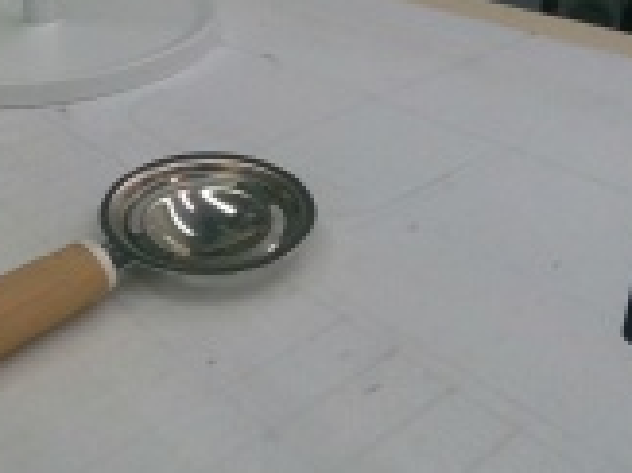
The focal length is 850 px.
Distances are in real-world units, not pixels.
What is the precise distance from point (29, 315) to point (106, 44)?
235 millimetres

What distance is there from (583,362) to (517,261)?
0.048m

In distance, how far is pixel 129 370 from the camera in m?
0.236

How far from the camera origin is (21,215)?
0.994 feet

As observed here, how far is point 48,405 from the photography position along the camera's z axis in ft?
0.730

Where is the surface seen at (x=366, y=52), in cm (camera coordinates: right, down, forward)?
(2.6, -9.9, 45.7)

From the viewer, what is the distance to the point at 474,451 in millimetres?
220

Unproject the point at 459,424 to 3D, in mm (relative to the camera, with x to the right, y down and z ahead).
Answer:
(34, 46, 227)

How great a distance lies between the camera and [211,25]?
0.460 metres

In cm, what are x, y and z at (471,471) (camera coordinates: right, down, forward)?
(3.4, 5.4, 21.5)

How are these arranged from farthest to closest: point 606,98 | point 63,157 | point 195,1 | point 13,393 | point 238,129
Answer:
point 195,1, point 606,98, point 238,129, point 63,157, point 13,393

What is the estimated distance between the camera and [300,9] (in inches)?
20.43

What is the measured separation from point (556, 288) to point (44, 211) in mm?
177

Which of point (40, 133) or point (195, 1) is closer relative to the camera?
point (40, 133)

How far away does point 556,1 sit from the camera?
1704 millimetres

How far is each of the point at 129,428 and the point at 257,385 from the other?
0.120 feet

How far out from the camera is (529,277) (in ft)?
0.930

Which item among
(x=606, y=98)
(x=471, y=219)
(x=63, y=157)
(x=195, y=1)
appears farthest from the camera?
(x=195, y=1)

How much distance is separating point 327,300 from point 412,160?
0.102 meters

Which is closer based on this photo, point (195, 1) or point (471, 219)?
point (471, 219)

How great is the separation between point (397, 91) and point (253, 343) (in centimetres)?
19.6

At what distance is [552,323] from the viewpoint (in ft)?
0.866

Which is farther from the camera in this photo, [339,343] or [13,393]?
[339,343]
